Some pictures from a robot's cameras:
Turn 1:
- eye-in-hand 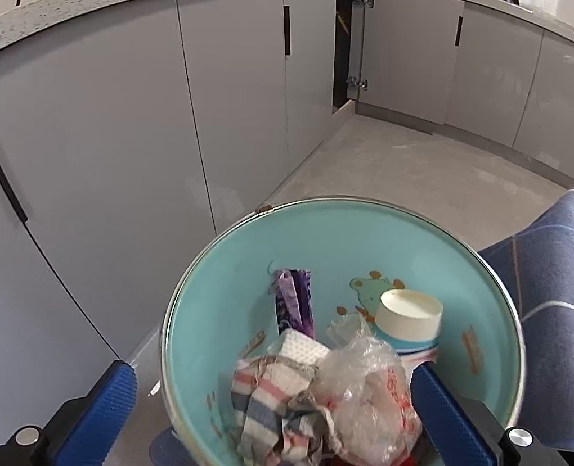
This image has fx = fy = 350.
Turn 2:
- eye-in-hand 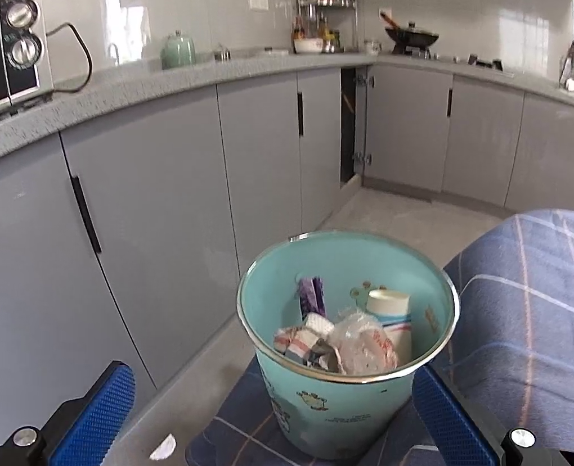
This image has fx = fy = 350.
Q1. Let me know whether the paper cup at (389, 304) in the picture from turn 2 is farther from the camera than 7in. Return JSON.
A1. {"result": true}

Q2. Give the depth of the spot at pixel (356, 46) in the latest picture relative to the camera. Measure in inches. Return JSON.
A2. {"result_in": 84}

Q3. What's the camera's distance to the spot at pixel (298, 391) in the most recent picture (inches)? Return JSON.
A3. {"result_in": 11}

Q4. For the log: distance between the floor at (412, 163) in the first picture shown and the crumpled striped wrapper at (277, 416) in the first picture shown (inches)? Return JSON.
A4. {"result_in": 56}

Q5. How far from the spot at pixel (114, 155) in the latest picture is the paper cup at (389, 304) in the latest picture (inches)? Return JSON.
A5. {"result_in": 20}

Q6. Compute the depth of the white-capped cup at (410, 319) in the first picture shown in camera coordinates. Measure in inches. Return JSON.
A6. {"result_in": 9}

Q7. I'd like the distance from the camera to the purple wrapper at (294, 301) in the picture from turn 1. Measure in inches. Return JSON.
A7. {"result_in": 10}

